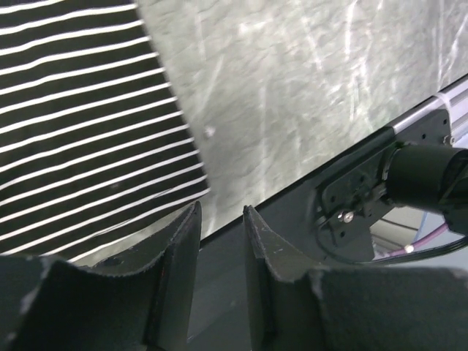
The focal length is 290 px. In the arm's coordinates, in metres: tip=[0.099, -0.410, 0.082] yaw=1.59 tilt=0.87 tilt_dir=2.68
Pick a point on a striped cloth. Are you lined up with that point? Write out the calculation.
Striped cloth: pixel (99, 159)
Where the gripper would land, going straight down: (180, 190)
Gap right in the image ~ -0.053 m
Gap up in the image ~ 0.024 m
Image right, in the arm's axes = (cos(yaw), sin(yaw)) = (cos(1.59), sin(1.59)) = (-0.019, 1.000)
Image up, in the arm's axes = (-sin(yaw), cos(yaw)) = (-1.000, -0.019)
Move = gap right * image right + gap up * image up = -0.053 * (-0.019, 1.000) + 0.024 * (-1.000, -0.019) = (-0.023, -0.053) m
Target = tip + move = (0.099, -0.410) + (-0.023, -0.053) = (0.076, -0.463) m
Distance to move = sqrt((-0.023)**2 + (-0.053)**2) = 0.058 m
Lined up (within 0.02 m)? 0.058 >= 0.02, so no
